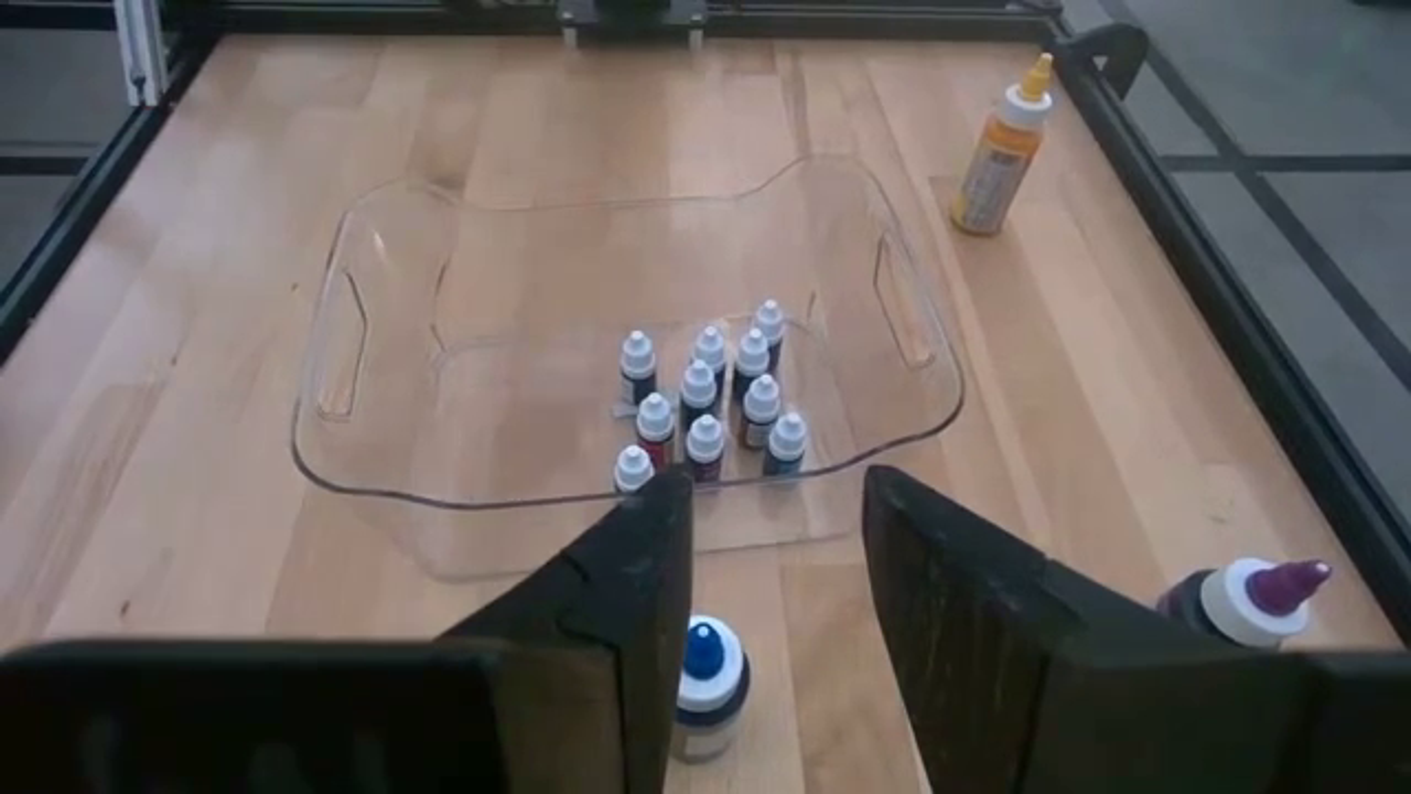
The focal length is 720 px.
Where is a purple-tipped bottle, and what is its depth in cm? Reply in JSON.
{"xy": [1242, 603], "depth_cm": 25.3}
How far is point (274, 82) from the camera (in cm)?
57.6
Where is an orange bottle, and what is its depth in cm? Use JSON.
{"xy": [1010, 135], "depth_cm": 43.5}
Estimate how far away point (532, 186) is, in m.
0.51
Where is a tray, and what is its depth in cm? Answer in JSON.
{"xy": [464, 422], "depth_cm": 38.7}
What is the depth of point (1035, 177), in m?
0.54
